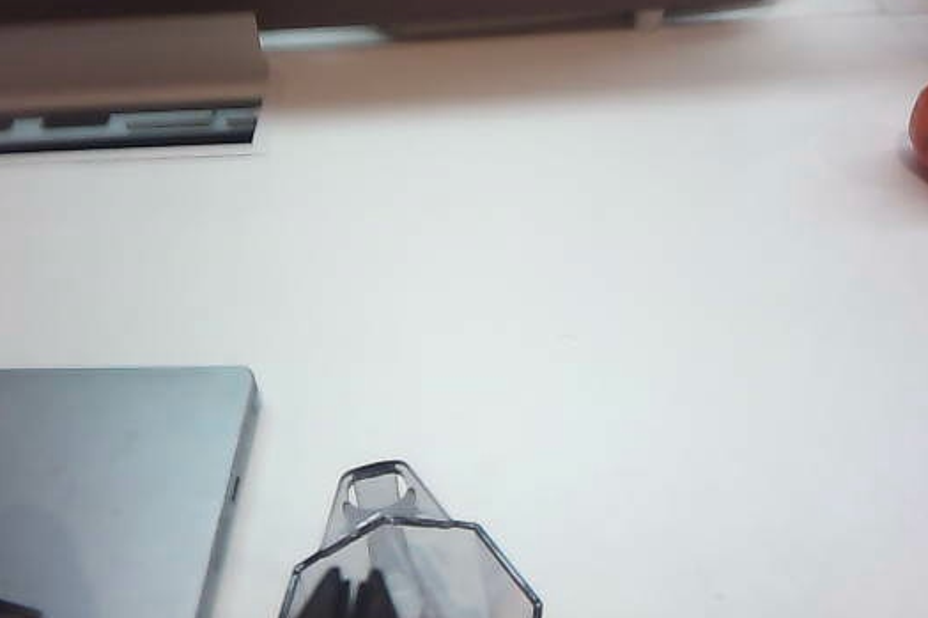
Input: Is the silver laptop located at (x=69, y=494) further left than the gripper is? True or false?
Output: true
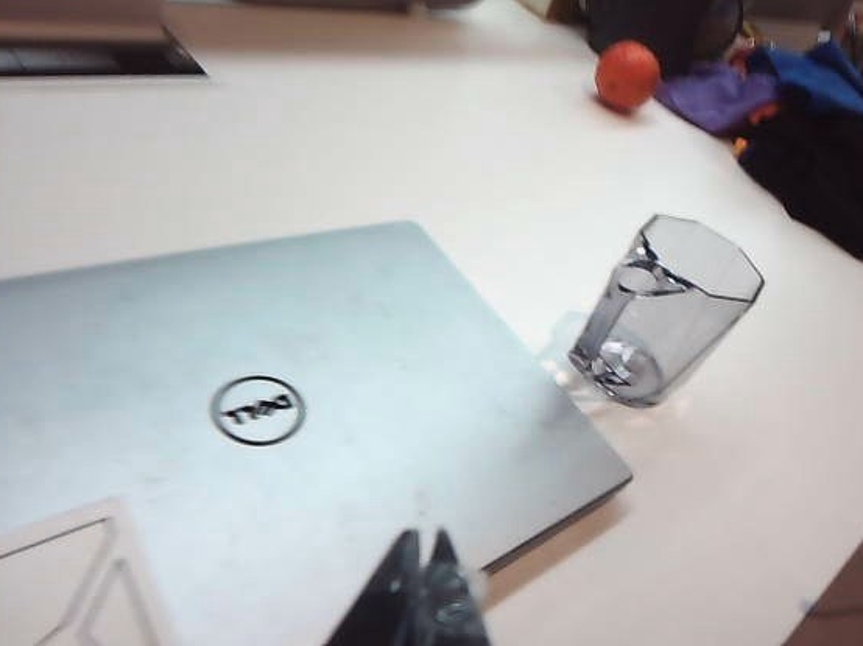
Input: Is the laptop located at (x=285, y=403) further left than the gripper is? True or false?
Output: true
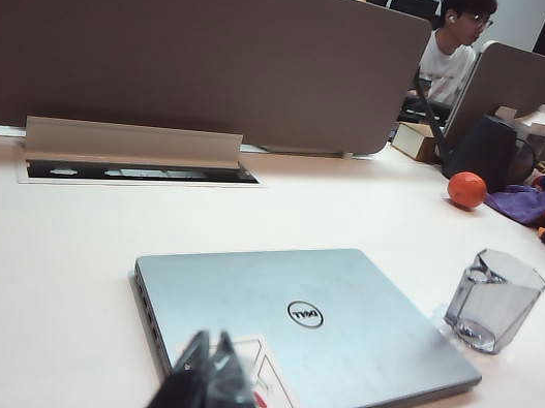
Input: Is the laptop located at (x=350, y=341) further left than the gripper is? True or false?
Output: false
